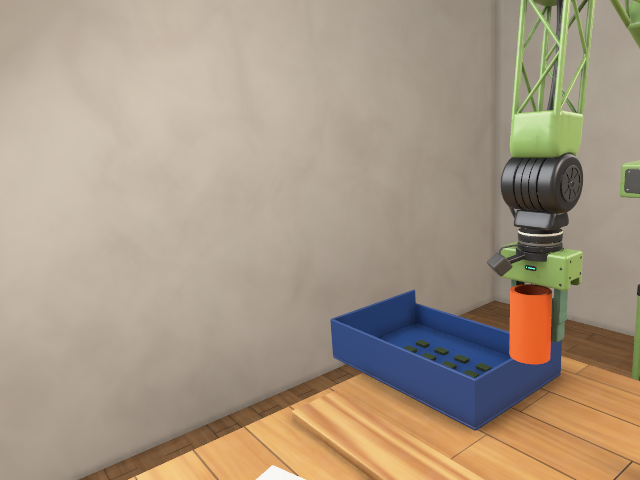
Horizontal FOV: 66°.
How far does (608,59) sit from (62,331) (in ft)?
10.419

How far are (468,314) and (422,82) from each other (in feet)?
5.451

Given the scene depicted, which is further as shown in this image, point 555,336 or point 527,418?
point 527,418

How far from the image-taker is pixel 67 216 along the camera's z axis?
76.13 inches

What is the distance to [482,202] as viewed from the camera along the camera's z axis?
11.589 ft

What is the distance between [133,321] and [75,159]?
0.722 m

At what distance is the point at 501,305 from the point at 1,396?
10.318 feet

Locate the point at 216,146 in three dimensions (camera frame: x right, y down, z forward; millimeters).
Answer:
(-479, -433, 2267)

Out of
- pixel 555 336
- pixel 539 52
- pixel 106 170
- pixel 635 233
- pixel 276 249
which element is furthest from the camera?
pixel 539 52

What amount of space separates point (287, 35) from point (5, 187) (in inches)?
56.09

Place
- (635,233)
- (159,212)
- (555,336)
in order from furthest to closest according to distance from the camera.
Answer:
1. (635,233)
2. (159,212)
3. (555,336)

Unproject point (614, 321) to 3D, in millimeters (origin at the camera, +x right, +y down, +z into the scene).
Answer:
(1856, 514, 3088)

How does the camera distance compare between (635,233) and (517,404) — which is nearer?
(517,404)

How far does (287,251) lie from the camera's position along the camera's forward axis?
257.8cm

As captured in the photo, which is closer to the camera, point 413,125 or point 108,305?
point 108,305

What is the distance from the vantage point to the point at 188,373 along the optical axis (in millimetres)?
2331

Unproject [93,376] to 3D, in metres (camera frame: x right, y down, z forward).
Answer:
(-0.958, 0.577, 2.072)

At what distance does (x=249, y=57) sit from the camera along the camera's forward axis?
2.308 m

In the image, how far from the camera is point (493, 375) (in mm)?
1023

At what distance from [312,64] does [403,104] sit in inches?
27.15

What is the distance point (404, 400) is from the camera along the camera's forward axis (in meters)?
1.147

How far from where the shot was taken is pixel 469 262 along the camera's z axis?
3532 millimetres

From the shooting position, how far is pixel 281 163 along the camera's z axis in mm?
2487
